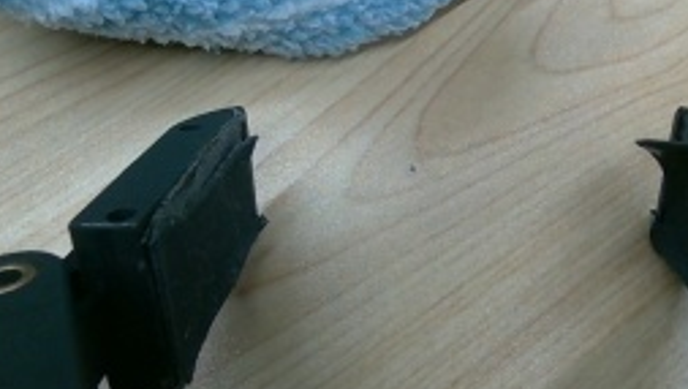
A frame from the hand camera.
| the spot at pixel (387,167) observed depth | 11 cm |
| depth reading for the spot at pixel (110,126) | 12 cm |
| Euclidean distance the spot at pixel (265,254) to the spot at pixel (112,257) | 4 cm |
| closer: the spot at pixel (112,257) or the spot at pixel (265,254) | the spot at pixel (112,257) |
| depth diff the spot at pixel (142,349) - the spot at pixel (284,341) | -3 cm |
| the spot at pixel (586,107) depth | 11 cm |
